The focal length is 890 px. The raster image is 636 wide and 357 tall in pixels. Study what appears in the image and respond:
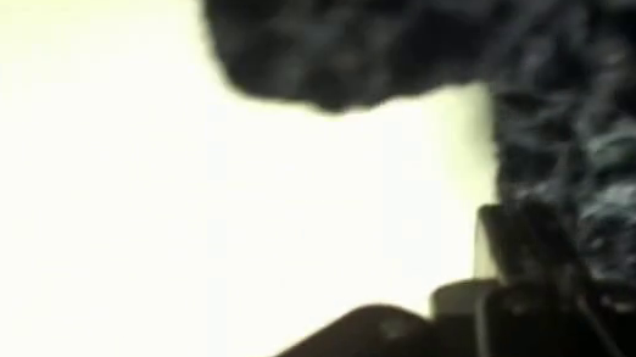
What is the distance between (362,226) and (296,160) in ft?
0.095

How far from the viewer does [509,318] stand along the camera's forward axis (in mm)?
122

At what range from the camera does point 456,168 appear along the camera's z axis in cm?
25.7

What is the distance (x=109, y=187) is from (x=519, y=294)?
0.164 metres

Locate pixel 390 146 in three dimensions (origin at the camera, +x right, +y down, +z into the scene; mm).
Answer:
(21, -9, 254)

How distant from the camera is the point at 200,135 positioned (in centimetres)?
25.6

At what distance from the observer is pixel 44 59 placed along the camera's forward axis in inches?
9.78

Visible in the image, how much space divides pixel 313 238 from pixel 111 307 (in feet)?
0.224

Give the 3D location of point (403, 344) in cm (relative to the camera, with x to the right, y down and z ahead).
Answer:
(1.1, 2.1, 11.6)

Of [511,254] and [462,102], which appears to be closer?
[511,254]

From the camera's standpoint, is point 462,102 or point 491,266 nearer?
point 491,266

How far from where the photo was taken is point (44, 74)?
25.0 cm

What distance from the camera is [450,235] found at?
26.7 centimetres

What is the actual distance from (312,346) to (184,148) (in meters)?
0.150

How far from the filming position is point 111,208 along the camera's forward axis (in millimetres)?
267

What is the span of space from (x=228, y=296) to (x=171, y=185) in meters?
0.041

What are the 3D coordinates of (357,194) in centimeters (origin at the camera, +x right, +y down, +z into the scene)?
(1.2, 0.5, 26.1)

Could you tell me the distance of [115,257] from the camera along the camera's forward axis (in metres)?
0.274

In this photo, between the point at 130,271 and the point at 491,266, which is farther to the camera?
the point at 130,271

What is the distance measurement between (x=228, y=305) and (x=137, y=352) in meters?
0.035

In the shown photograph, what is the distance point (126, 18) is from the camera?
0.795ft
